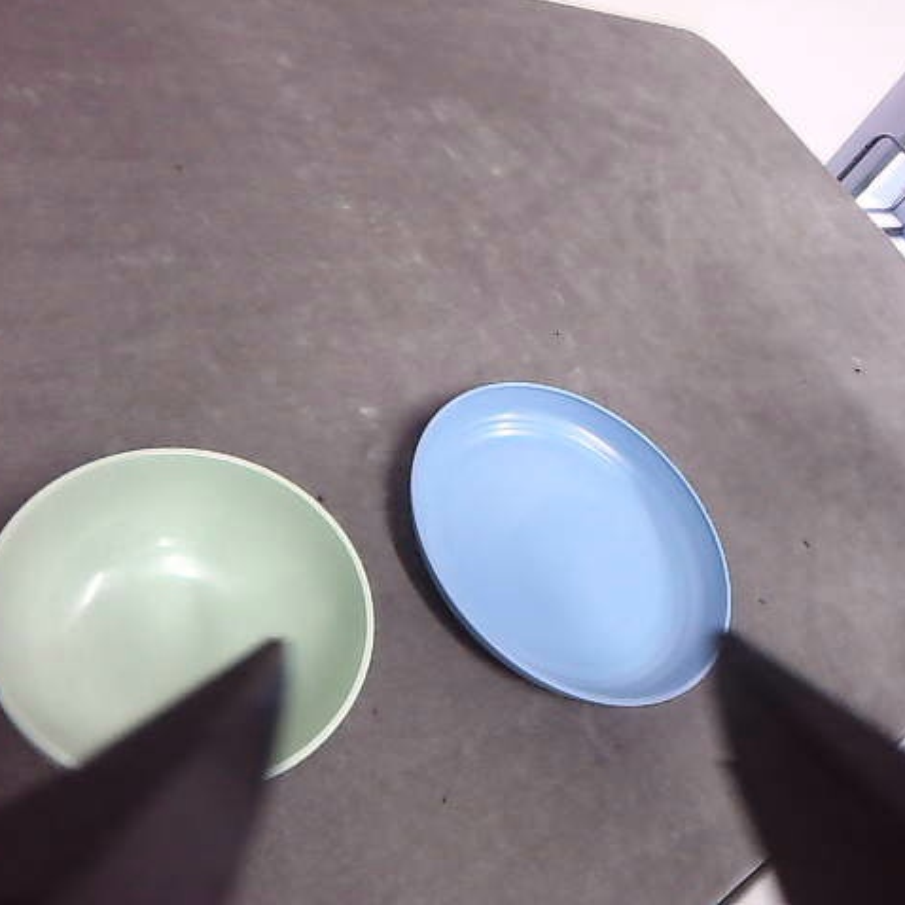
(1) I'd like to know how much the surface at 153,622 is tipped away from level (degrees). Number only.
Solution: 7
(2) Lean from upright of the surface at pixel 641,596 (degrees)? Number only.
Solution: 86
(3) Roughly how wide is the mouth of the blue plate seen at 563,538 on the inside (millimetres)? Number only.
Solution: 189
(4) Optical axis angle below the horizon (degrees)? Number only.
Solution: 45
